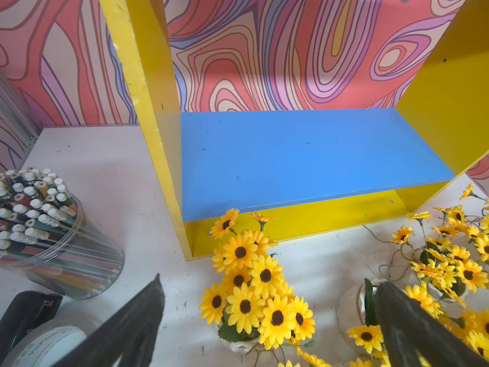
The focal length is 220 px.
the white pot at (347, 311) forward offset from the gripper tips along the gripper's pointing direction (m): 0.144
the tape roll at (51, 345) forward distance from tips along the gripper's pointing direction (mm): 91
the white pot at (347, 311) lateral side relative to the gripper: right
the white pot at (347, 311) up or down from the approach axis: down
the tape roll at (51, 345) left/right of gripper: left
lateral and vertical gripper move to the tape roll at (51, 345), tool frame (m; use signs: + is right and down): (-0.280, 0.227)
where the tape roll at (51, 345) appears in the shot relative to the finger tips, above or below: below
